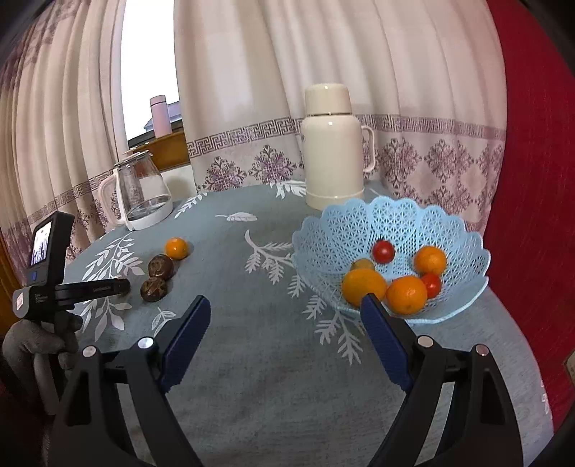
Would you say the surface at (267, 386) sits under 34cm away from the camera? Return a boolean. True
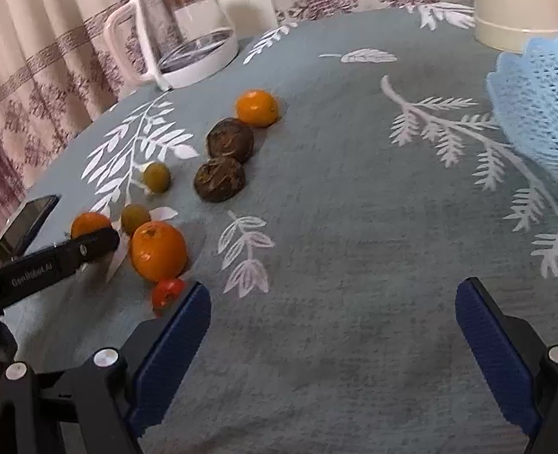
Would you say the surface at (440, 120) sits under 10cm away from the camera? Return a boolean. False
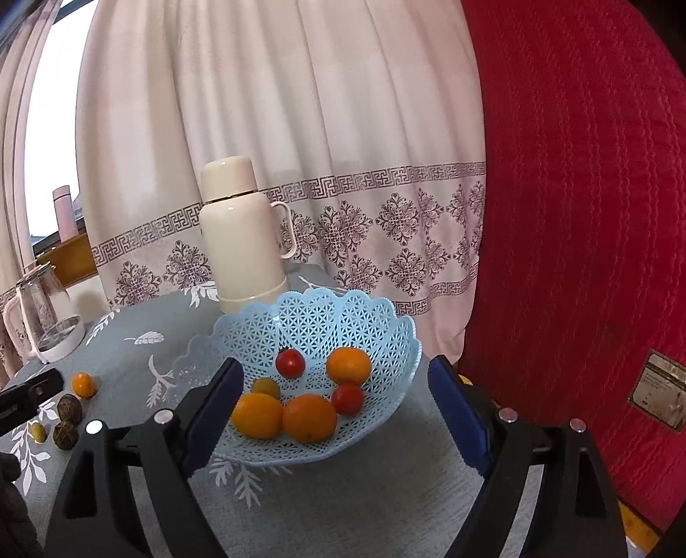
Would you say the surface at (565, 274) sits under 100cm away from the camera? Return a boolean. True
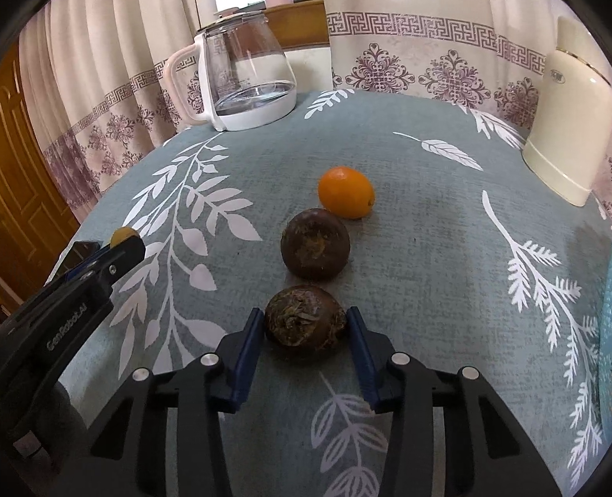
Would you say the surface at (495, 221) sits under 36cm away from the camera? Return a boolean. True
